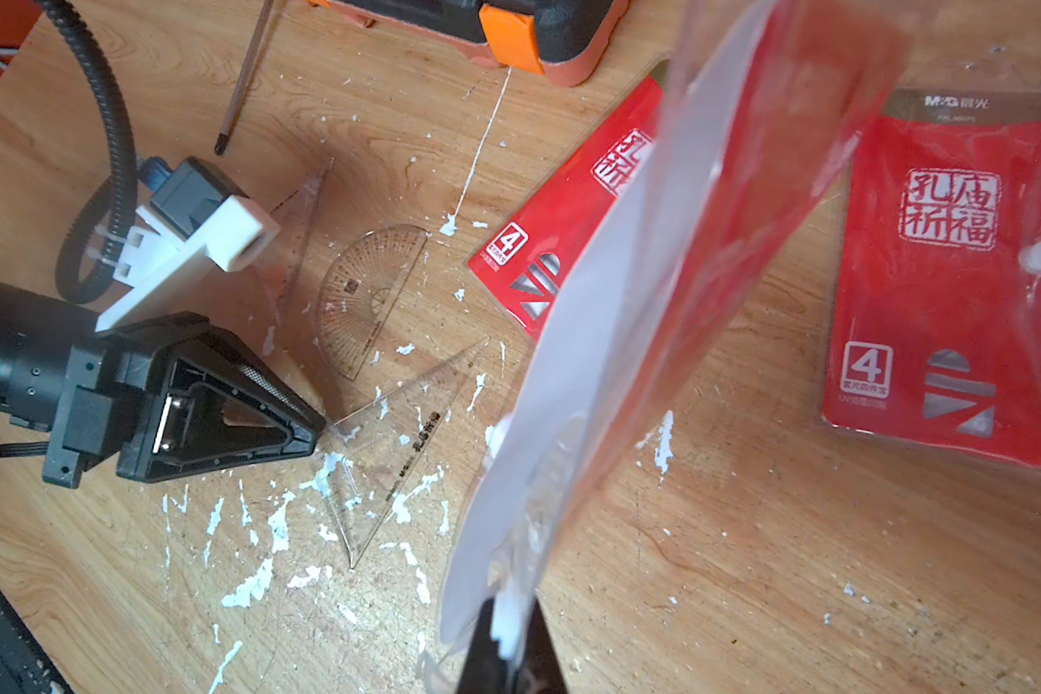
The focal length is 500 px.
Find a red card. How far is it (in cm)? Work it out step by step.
Position in the image: (945, 310)
Opposite edges: (937, 445), (953, 90)
Apparent size = sqrt((953 - 937)^2 + (445 - 90)^2) = 355 px
True size ≈ 16.5 cm
Depth = focal length * true size / apparent size = 500 * 16.5 / 355 = 23.2 cm
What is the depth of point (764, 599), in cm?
21.8
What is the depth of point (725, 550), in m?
0.227
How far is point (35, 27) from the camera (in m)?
0.530
